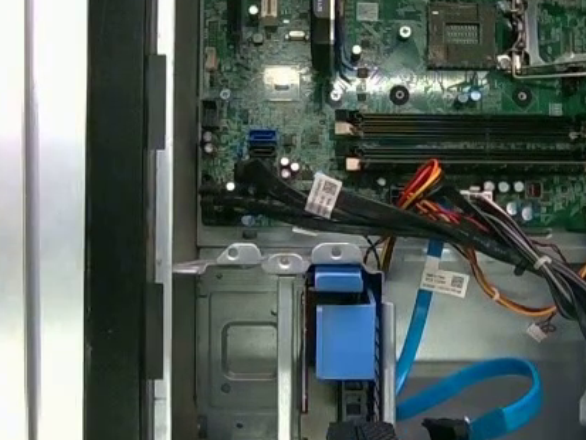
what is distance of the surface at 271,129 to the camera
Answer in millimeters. 335
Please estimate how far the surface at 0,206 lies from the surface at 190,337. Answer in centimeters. 15.2
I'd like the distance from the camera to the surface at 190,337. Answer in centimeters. 33.2
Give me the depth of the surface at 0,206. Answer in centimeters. 36.7
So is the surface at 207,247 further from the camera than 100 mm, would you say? Yes
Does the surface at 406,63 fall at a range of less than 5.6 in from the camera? No
